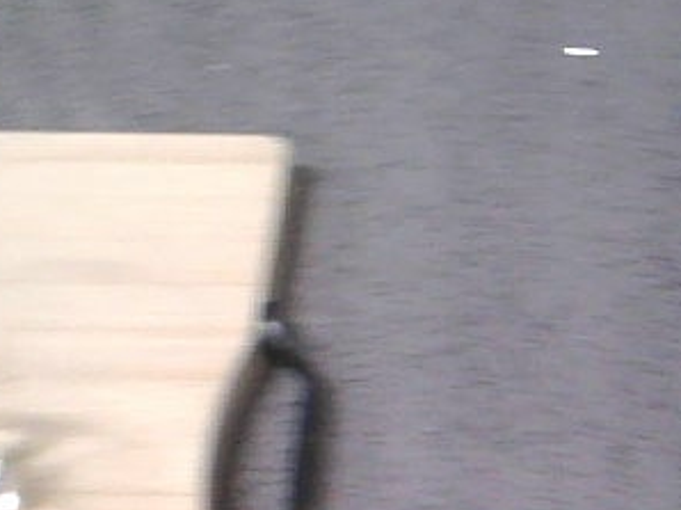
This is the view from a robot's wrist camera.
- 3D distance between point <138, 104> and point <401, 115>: 10.6 centimeters
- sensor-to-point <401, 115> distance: 44.4 centimeters
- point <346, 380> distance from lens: 35.0 centimeters
